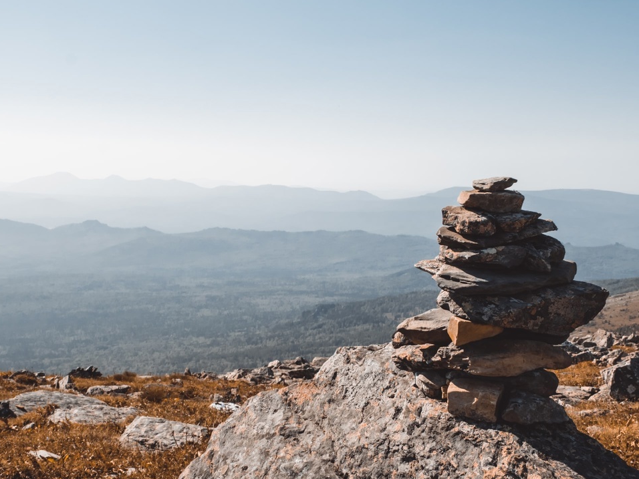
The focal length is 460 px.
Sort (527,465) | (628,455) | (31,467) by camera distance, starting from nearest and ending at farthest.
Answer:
(527,465)
(31,467)
(628,455)

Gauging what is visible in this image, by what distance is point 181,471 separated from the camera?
1286 cm

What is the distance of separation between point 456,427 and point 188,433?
36.0 ft

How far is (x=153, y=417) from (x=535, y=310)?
15475 millimetres

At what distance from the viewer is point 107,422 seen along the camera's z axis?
18.3 meters

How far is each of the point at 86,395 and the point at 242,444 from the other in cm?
1703

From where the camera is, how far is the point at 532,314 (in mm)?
9407

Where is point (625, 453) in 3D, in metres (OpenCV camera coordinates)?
(8.95, 6.33, 13.77)

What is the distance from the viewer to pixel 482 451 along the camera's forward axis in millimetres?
8613

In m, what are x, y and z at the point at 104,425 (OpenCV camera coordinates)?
(-8.57, 7.45, 17.45)

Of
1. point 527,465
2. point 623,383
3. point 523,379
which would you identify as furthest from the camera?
point 623,383

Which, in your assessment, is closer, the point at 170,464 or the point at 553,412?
the point at 553,412

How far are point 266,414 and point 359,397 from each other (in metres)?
2.63

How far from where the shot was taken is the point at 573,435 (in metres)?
9.15

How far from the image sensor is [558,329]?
9670 millimetres

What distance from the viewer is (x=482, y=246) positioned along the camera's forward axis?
975 cm

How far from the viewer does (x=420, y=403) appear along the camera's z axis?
994 cm

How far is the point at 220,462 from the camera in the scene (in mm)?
11114

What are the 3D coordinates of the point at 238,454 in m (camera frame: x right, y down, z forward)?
(-2.01, 5.36, 11.06)

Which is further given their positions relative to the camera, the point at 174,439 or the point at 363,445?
the point at 174,439

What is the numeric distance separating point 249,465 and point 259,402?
1971mm

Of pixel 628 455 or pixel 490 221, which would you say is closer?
pixel 490 221

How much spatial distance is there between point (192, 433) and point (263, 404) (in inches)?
228
